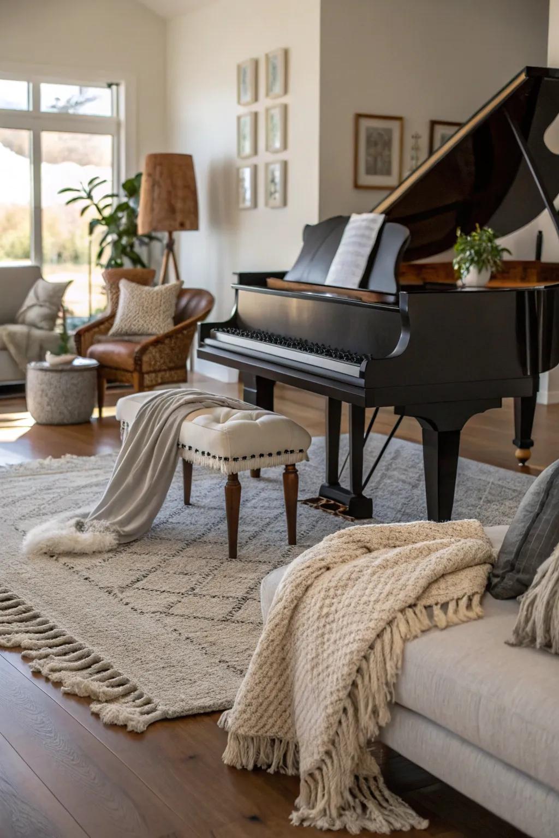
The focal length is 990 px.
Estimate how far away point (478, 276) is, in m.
5.316
